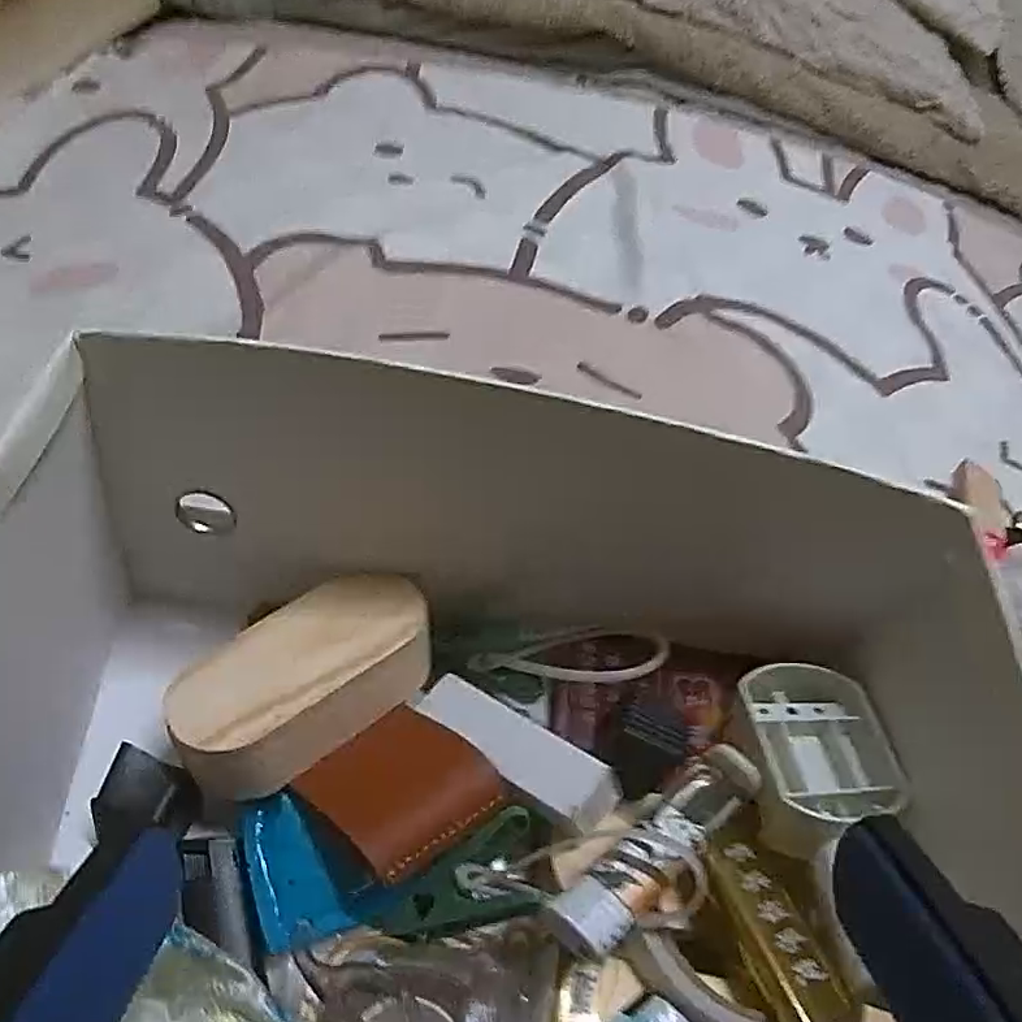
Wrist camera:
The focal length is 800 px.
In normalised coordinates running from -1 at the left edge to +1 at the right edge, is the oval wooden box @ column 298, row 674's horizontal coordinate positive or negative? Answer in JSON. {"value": "negative"}
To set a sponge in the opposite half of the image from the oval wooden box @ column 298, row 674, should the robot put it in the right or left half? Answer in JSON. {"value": "right"}
